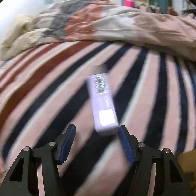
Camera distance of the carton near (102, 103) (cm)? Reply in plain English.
The camera is 12.0 cm from the carton near (102, 103).
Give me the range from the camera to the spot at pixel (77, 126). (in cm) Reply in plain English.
About 13.5 cm from the camera.
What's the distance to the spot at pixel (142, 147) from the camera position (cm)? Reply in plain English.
I'd say 6.9 cm.
